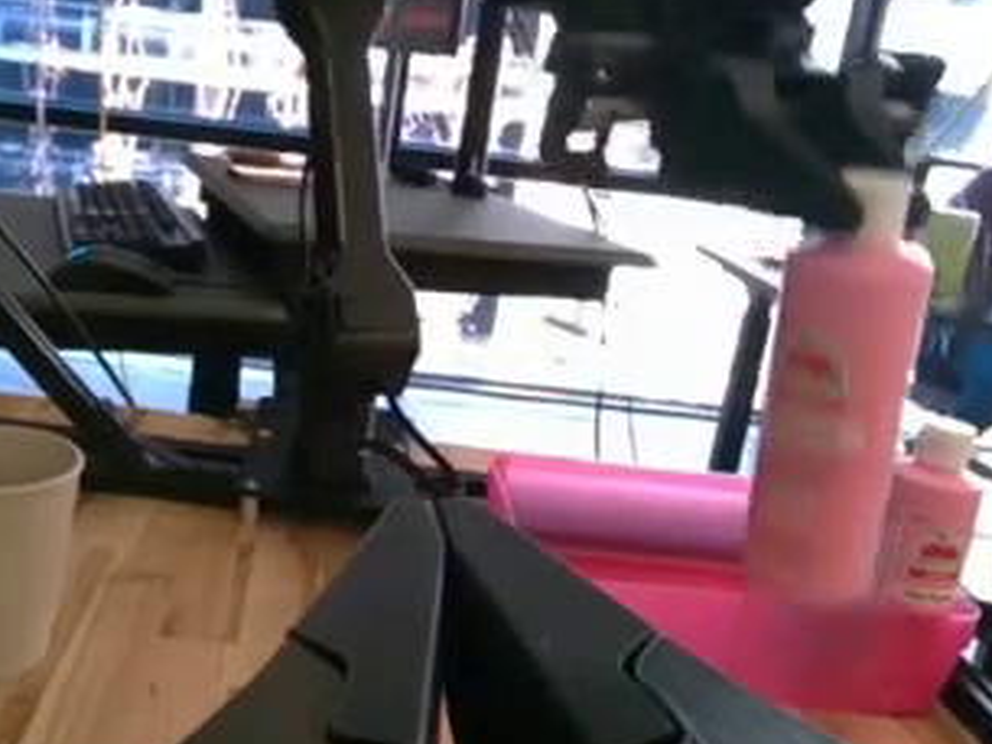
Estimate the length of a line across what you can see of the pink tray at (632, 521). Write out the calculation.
True size ≈ 29.6 cm
Opposite edges: (505, 456), (942, 687)
Apparent size = √((942 - 505)² + (687 - 456)²) = 494 px
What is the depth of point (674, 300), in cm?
348.4
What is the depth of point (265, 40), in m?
3.431
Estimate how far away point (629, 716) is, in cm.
6.3
